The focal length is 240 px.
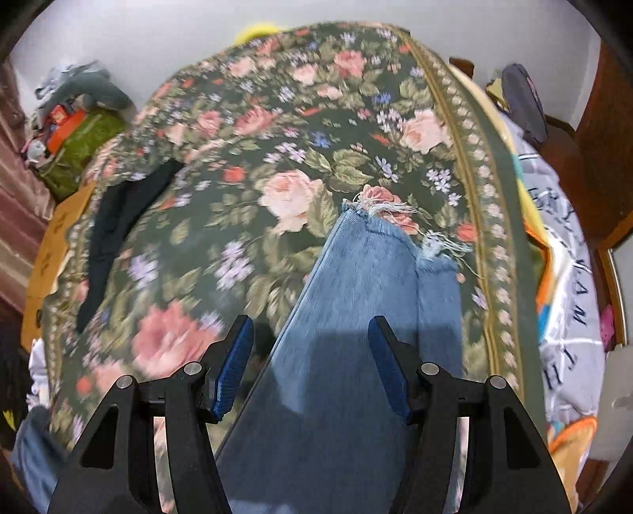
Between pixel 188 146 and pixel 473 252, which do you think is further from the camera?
pixel 188 146

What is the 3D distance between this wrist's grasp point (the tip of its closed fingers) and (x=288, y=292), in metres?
0.028

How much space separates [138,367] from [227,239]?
0.110m

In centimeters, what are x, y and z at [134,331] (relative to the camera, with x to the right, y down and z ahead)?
(-11.8, 4.7, 13.0)

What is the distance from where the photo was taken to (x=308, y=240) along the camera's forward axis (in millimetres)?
153

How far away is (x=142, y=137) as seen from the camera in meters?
0.364

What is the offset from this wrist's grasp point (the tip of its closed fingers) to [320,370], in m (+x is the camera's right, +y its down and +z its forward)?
(0.005, 0.019, -0.012)

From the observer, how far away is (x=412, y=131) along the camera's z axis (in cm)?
22.0

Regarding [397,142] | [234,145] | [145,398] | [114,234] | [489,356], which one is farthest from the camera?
[114,234]

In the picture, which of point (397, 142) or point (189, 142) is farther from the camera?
point (189, 142)

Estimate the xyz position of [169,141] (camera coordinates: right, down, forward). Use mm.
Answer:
(-258, -223, 356)

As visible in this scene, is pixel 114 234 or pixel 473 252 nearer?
pixel 473 252

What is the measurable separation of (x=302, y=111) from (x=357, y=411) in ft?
0.964

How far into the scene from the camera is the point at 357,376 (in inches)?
4.59

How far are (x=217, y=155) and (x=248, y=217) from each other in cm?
9.3

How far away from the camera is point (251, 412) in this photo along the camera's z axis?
10.6cm

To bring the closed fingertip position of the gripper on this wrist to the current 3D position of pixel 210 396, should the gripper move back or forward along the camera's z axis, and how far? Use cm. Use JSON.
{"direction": "back", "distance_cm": 6.4}

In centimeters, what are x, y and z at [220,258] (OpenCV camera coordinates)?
(-5.4, -0.2, 14.3)

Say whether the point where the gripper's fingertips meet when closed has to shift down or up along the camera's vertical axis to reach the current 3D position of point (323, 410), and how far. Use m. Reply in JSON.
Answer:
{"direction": "down", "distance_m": 0.038}

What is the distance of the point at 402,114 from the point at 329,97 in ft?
0.323

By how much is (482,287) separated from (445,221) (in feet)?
0.215

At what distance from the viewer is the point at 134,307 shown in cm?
13.6

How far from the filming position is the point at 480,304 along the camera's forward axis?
6.21 inches

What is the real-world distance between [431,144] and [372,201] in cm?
11.9

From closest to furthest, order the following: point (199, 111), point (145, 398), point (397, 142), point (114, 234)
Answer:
point (145, 398) < point (397, 142) < point (114, 234) < point (199, 111)

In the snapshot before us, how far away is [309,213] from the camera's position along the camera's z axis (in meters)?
0.158

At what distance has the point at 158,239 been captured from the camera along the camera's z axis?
15.3 centimetres
